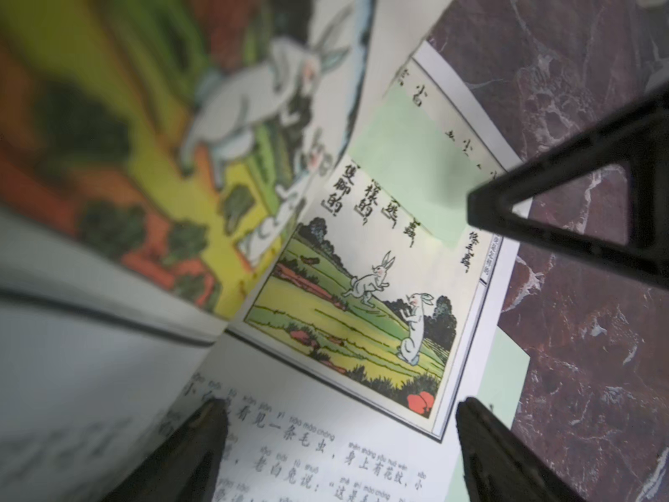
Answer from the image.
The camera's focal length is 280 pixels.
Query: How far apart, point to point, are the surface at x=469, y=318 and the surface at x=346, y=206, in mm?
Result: Estimated: 97 mm.
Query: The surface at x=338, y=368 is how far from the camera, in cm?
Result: About 12.4 cm.
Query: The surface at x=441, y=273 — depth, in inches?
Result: 6.1 in from the camera.
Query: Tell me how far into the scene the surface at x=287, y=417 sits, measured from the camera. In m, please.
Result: The depth is 0.114 m.
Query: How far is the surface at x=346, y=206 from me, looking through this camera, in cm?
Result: The depth is 13.0 cm.
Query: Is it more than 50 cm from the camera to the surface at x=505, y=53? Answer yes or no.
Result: No.
